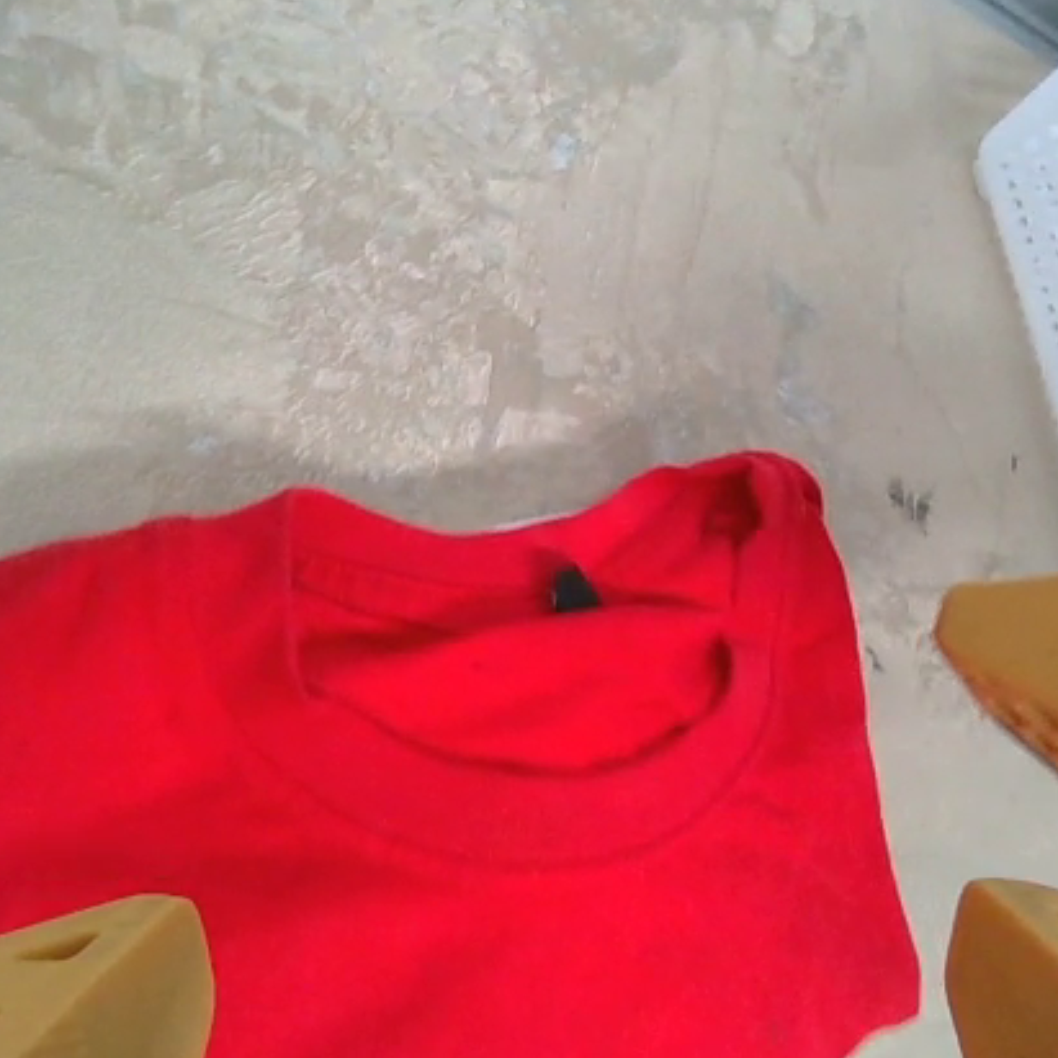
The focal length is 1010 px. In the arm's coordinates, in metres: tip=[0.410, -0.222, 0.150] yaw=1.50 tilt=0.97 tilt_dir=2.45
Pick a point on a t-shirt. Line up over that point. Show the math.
T-shirt: pixel (510, 809)
Where the gripper would land: (116, 888)
Offset right in the image ≈ 0.069 m
Offset up in the image ≈ 0.017 m
Image right, in the arm's axes = (cos(yaw), sin(yaw)) = (cos(1.50), sin(1.50)) = (0.071, 0.997)
Image up, in the arm's axes = (-sin(yaw), cos(yaw)) = (-0.997, 0.071)
Move = offset right × image right + offset up × image up = 0.069 × (0.071, 0.997) + 0.017 × (-0.997, 0.071) = (-0.012, 0.070) m
Target = tip + move = (0.410, -0.222) + (-0.012, 0.070) = (0.398, -0.152) m
Length of the move = √((-0.012)² + 0.070²) = 0.071 m
Lined up before moving (within 0.02 m)? 0.071 ≥ 0.02, so no
